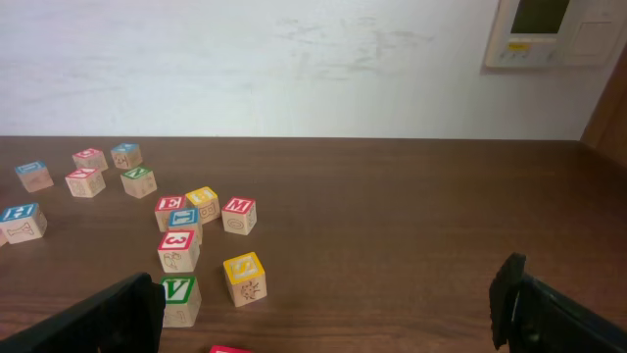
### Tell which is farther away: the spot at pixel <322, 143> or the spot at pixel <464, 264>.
spot at pixel <322, 143>

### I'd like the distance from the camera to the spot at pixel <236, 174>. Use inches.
19.7

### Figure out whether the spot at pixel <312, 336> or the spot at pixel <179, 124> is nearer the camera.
spot at pixel <312, 336>

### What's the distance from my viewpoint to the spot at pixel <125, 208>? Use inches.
16.3

